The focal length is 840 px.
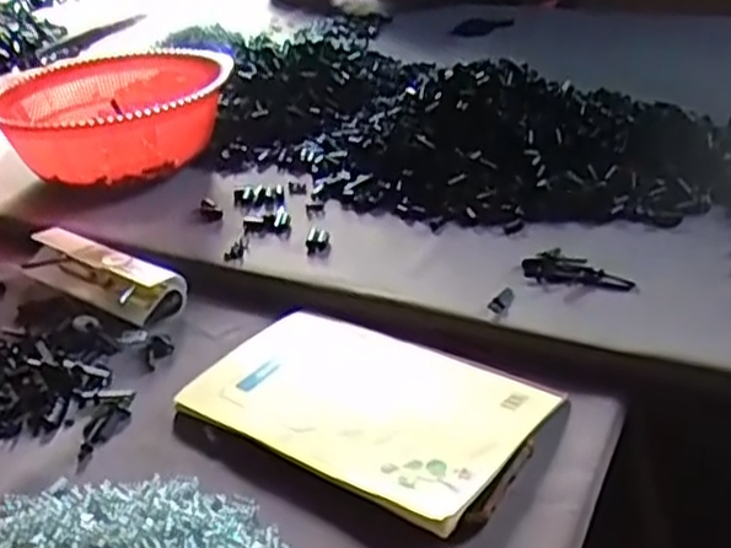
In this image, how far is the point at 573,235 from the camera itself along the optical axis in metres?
0.68

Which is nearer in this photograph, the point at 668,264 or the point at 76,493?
the point at 76,493

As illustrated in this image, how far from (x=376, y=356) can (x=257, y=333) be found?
9.3cm

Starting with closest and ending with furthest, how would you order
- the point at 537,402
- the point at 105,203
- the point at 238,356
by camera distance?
the point at 537,402 < the point at 238,356 < the point at 105,203

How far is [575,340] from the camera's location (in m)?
0.56

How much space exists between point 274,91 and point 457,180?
1.011 ft

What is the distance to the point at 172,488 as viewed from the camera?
47.1 cm

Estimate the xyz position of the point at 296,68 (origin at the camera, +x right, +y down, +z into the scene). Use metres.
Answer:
(-0.081, -0.242, 0.989)

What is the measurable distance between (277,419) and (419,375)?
0.10m

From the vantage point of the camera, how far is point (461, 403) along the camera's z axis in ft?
1.71

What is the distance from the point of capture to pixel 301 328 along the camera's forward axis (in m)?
0.61

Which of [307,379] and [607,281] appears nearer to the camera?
[307,379]

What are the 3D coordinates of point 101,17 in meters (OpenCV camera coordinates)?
(-0.531, -0.515, 1.689)

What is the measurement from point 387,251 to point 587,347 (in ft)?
0.67

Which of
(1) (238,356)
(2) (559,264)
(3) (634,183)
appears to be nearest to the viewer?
(1) (238,356)

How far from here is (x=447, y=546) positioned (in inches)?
17.07

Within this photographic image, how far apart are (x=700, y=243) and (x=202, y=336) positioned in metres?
0.40

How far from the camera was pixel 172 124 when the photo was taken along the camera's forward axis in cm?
79.9

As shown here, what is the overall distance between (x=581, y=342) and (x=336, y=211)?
11.20 inches

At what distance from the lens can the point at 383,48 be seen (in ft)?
4.32

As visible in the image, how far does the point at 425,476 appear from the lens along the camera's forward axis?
463 millimetres

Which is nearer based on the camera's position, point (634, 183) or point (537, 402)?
point (537, 402)

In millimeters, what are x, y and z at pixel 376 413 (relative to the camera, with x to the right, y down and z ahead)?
(7, 84, 507)
